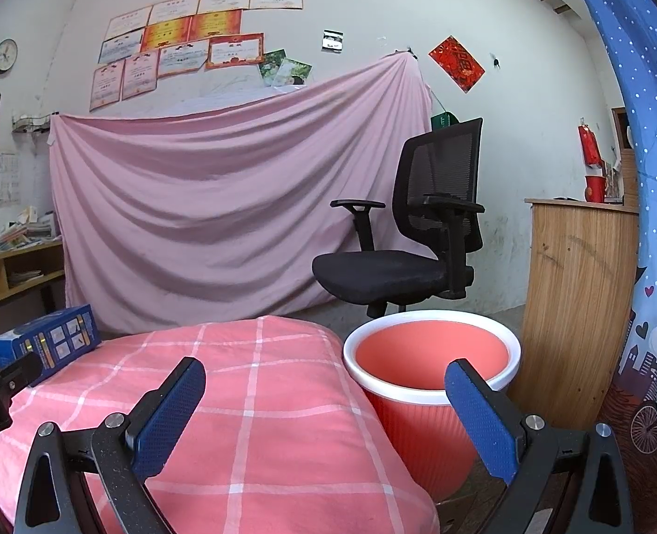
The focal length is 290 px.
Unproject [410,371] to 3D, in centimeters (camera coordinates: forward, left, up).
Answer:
(52.5, -16.3, -20.6)

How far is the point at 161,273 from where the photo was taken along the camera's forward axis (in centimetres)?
107.5

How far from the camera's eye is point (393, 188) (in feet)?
4.107

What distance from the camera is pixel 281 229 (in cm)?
119.6

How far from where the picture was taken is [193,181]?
3.588ft

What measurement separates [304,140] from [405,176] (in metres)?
0.461

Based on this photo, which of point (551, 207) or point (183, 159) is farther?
point (183, 159)

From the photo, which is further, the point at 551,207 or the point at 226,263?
the point at 226,263

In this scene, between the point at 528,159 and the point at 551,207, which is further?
the point at 528,159

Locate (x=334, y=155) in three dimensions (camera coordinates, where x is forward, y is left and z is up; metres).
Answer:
(1.197, -0.027, 0.492)

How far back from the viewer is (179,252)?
109.6 centimetres

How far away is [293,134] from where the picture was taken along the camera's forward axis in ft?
3.788

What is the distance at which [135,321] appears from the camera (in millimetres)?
1057

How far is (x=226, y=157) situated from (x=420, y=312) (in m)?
1.001

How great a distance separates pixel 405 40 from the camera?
47.65 inches

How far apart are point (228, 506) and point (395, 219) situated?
3.765 feet

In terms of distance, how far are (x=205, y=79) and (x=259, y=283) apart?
1013mm
